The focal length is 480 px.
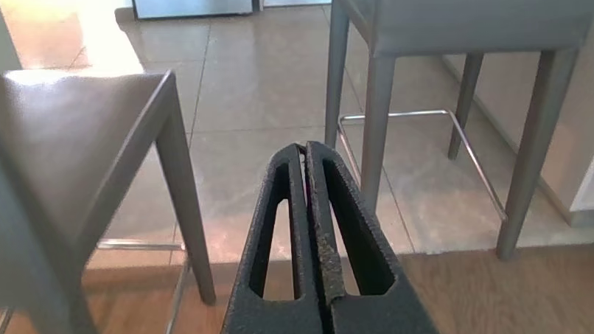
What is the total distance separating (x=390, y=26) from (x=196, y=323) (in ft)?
2.383

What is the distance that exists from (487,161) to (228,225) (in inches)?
32.11

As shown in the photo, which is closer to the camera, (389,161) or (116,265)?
(116,265)

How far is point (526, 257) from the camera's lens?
1.188m

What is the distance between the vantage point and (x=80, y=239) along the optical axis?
44.5 centimetres

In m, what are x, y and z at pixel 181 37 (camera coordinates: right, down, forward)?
(-0.565, -0.632, 2.311)

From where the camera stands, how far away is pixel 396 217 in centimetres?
130.4

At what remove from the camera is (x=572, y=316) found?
105.5cm

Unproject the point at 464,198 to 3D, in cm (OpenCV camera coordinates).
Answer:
(46.6, 9.0, 136.0)

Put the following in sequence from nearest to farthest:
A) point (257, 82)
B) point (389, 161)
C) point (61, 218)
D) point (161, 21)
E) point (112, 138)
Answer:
point (61, 218) < point (112, 138) < point (389, 161) < point (257, 82) < point (161, 21)

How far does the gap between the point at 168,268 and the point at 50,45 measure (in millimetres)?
1654

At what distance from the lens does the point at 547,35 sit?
0.847 m

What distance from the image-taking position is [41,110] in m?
0.623

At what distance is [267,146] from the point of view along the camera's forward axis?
5.173ft

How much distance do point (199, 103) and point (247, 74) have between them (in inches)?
11.80

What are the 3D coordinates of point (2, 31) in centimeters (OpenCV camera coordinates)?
(-85.5, -39.4, 133.5)

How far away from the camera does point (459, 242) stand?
1.227m

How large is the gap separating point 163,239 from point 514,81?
1.073 m

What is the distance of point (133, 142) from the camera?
0.577 metres

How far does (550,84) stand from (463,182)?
543mm

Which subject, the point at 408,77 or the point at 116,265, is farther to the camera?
the point at 408,77

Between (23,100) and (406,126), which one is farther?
(406,126)

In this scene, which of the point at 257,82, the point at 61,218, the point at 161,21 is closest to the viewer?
the point at 61,218
